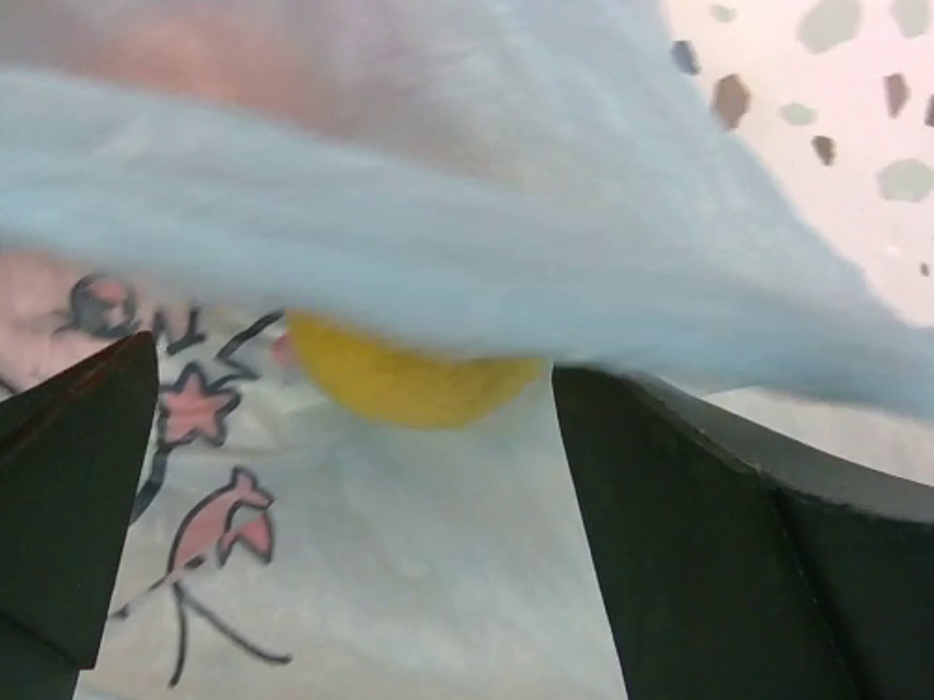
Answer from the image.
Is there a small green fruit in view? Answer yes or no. No
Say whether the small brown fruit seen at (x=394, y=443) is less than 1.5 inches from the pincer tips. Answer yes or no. Not in the image
